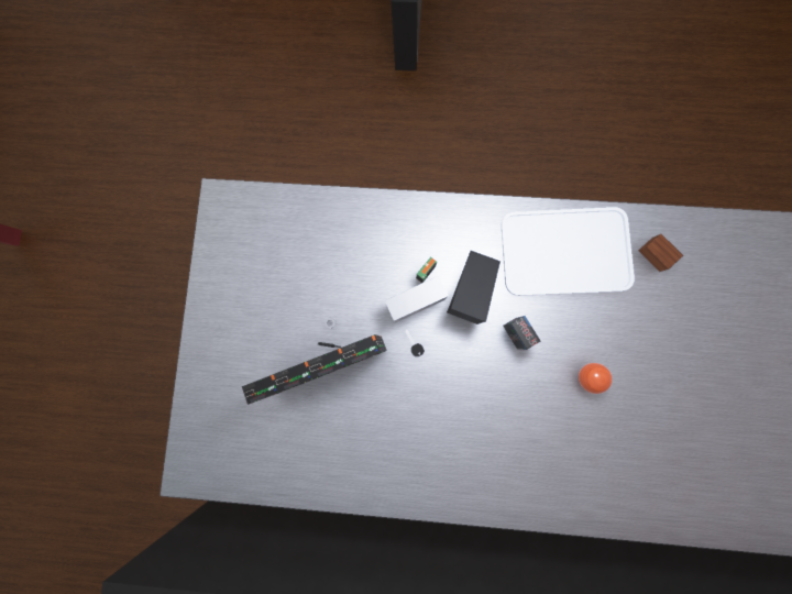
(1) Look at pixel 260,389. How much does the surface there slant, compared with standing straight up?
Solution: 90°
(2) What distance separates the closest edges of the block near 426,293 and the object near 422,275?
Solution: 0.8 centimetres
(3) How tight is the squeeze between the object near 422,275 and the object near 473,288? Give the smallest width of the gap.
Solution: 5.2 centimetres
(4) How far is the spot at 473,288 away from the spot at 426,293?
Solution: 9.0 centimetres
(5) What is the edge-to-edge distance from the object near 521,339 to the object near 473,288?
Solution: 4.6 centimetres
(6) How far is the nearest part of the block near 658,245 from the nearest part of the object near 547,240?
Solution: 1.8 centimetres
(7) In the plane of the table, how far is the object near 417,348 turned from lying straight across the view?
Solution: 61°
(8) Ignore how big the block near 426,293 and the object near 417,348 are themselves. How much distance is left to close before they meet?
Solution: 2.2 centimetres
